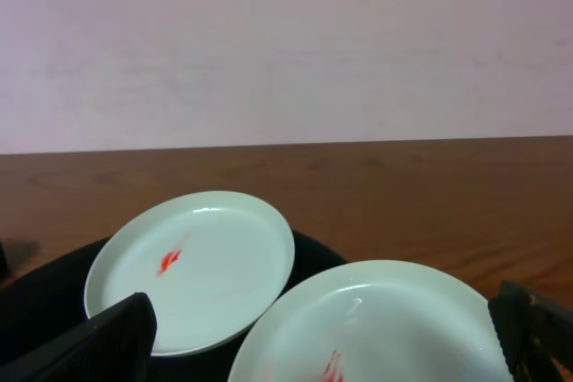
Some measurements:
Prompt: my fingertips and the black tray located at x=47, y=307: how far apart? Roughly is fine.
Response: About 0.32 m

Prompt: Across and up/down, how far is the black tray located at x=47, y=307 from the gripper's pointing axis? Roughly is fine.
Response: 0.24 m to the left, then 0.15 m down

